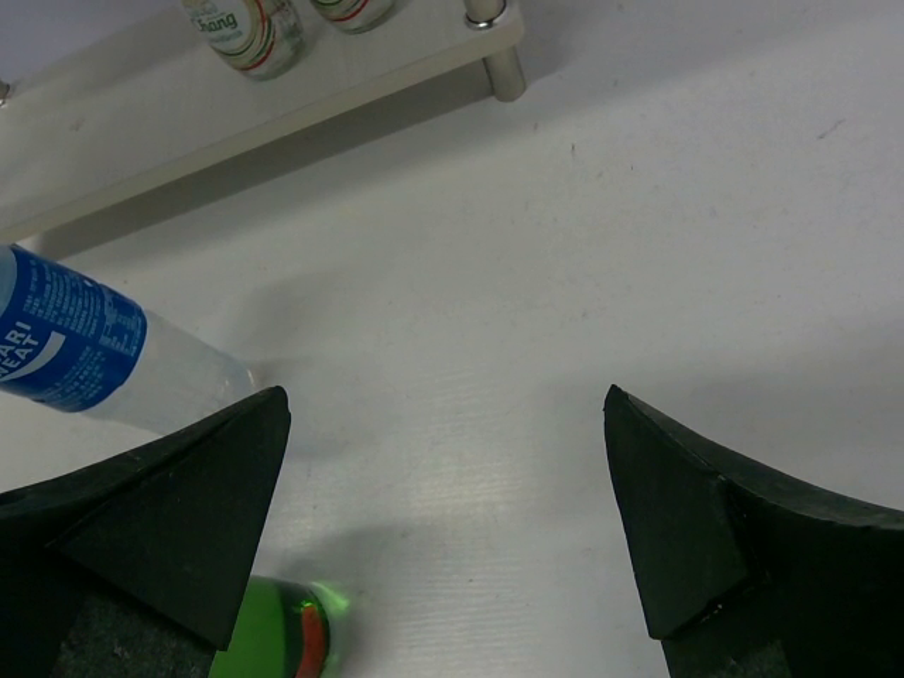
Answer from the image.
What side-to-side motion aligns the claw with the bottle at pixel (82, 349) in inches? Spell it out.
left seven inches
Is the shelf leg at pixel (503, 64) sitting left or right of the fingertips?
right
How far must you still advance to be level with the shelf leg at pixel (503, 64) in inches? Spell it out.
twelve inches
